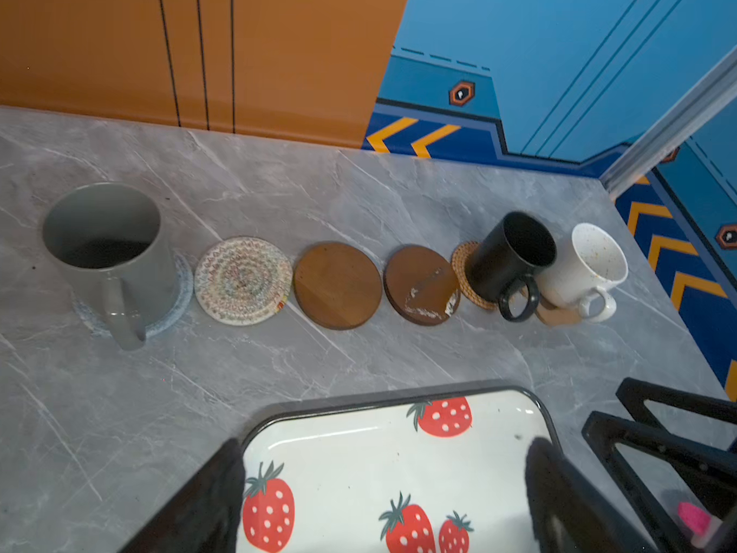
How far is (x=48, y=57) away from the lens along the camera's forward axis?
435mm

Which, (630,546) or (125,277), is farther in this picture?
(125,277)

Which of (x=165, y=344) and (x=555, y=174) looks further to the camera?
(x=555, y=174)

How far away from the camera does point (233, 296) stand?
1.356 feet

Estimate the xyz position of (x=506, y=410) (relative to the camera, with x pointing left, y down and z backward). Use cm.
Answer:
(-16.7, 15.0, -44.2)

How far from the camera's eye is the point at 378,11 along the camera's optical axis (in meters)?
0.440

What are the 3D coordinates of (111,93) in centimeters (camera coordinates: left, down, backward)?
(33.6, -22.5, -48.3)

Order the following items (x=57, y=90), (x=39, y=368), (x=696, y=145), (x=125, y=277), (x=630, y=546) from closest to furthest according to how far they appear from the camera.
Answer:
(x=630, y=546) → (x=125, y=277) → (x=39, y=368) → (x=57, y=90) → (x=696, y=145)

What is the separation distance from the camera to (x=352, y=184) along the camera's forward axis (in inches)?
21.75

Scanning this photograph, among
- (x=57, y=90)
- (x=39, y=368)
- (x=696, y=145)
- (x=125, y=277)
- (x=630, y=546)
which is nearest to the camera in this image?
(x=630, y=546)

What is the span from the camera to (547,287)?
0.519 meters

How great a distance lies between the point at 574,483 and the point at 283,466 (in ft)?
1.081

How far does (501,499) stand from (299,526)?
211 mm

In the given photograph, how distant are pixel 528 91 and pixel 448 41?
0.178 m

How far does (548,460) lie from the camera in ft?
0.273

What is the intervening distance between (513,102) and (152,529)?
0.672 m

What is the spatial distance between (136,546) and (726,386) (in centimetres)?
87.9

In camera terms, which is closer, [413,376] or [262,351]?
[262,351]

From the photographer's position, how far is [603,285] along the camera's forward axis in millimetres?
465

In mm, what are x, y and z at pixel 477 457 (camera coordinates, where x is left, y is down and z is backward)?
(-122, 186, -409)

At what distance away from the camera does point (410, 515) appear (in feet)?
1.200

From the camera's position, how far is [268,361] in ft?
1.309

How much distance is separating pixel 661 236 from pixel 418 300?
0.597 meters
